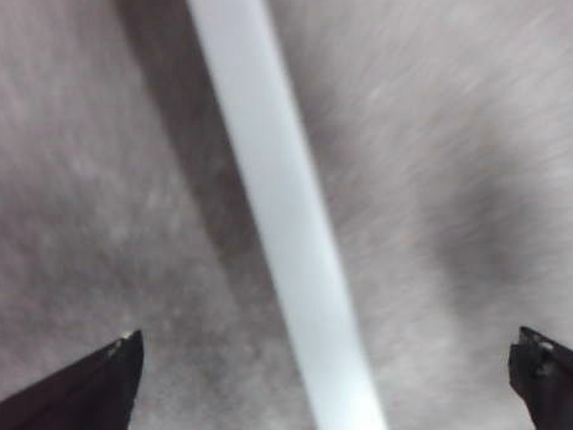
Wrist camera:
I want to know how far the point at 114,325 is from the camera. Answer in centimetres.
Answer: 16.4 centimetres
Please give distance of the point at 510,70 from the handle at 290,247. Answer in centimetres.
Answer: 9.0 centimetres
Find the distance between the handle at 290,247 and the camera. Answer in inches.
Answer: 6.5 inches
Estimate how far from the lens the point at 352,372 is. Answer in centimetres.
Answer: 16.0 centimetres
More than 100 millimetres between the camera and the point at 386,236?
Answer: yes
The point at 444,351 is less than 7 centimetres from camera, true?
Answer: no
